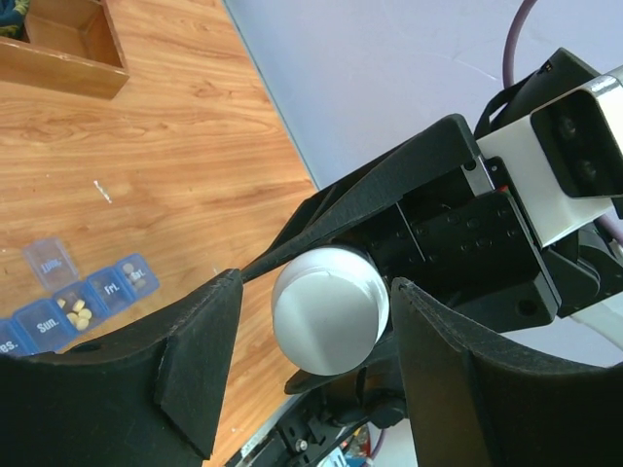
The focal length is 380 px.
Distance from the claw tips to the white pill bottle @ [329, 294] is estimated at 1.4 centimetres.
